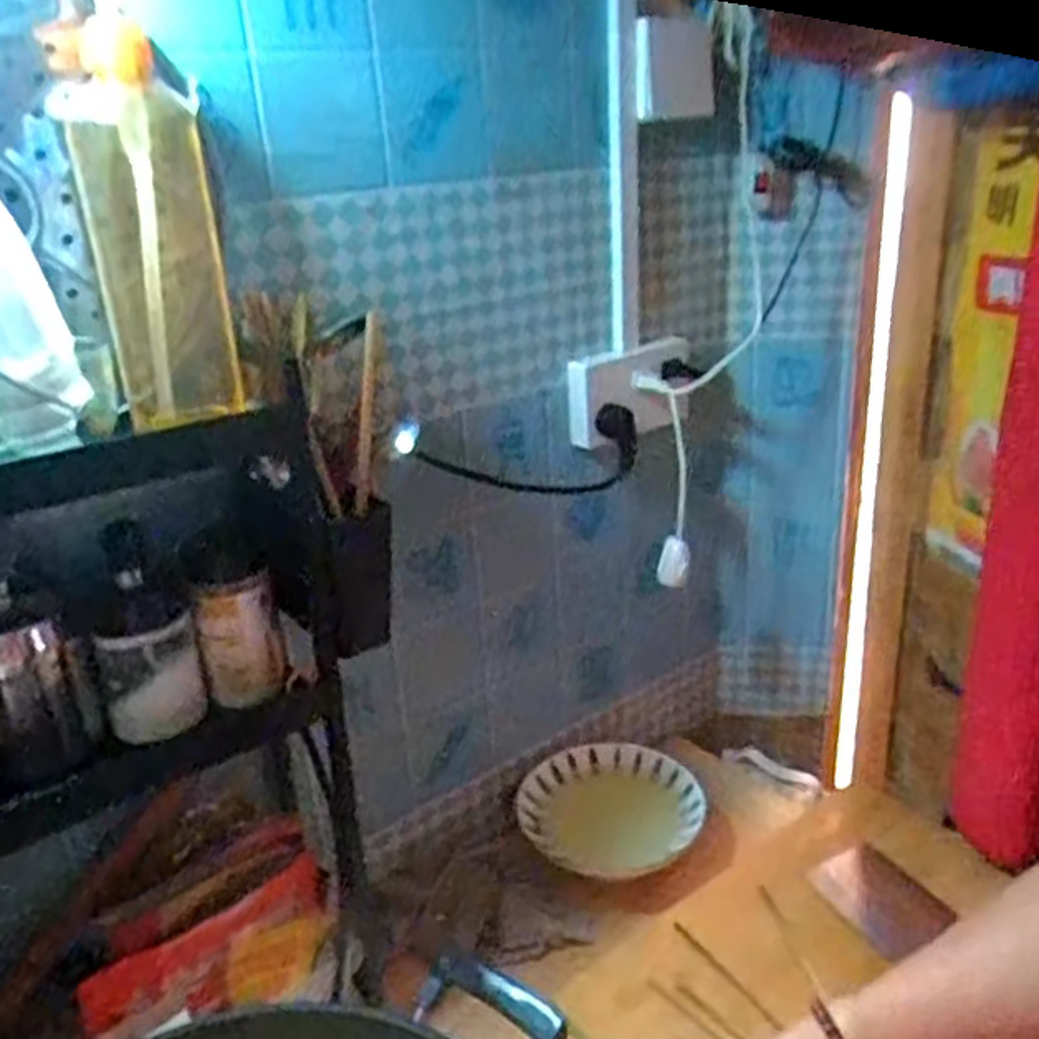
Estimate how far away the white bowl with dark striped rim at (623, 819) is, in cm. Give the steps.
Edge pixels: (514, 811), (709, 811)
Real size ≈ 21.1 cm
Apparent size = 709 - 514 = 195 px
Focal length ≈ 920 px
Depth = focal length × real size / apparent size = 920 × 21.1 / 195 = 99.5 cm
